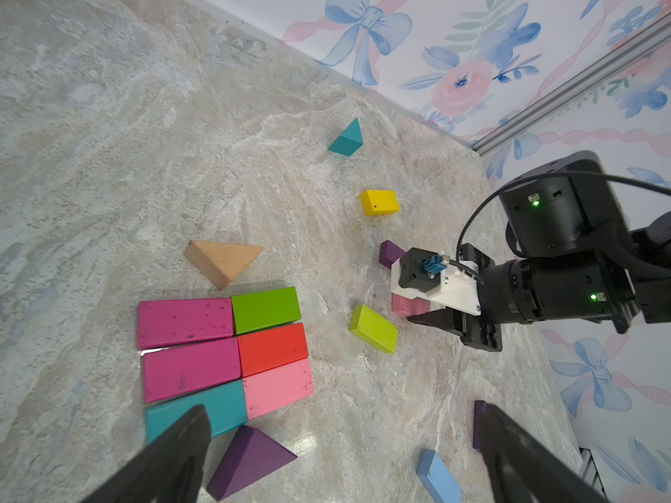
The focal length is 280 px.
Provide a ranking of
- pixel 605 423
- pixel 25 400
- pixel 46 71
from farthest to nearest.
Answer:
1. pixel 605 423
2. pixel 46 71
3. pixel 25 400

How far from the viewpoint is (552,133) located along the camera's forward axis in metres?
0.656

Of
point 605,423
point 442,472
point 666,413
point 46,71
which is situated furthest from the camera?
point 605,423

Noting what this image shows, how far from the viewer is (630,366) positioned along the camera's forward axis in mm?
546

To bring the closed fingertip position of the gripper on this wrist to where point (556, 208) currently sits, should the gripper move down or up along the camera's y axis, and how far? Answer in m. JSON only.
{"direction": "up", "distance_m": 0.082}

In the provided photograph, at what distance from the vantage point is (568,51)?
541 millimetres

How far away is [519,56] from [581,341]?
58.0cm

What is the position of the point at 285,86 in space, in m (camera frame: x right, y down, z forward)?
(-0.063, -0.197, 0.365)

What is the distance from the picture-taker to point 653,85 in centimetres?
53.0

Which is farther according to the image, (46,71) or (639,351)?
(639,351)

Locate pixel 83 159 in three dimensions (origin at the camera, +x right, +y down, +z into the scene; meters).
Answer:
(-0.183, -0.063, 0.213)

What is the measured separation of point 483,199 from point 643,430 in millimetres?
535

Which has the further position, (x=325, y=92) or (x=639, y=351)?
(x=639, y=351)

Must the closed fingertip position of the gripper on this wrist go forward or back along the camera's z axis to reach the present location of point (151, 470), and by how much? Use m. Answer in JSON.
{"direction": "back", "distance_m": 0.027}

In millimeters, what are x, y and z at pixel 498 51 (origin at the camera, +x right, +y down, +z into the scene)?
(298, -342, 507)

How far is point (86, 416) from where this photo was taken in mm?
172

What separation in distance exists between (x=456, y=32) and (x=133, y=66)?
18.27 inches

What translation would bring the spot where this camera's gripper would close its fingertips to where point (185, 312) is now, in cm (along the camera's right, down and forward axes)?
(-11.1, -1.0, 11.2)

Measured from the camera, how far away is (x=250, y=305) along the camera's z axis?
0.776ft

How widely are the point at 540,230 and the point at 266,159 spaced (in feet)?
0.877

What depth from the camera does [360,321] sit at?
0.302 meters

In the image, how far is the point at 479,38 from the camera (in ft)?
1.563

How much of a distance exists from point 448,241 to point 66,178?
0.494 meters

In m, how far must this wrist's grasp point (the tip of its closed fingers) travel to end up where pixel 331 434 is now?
0.196

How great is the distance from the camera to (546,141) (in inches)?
26.20

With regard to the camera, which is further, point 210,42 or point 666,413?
point 666,413

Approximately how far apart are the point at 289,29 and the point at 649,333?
2.699 ft
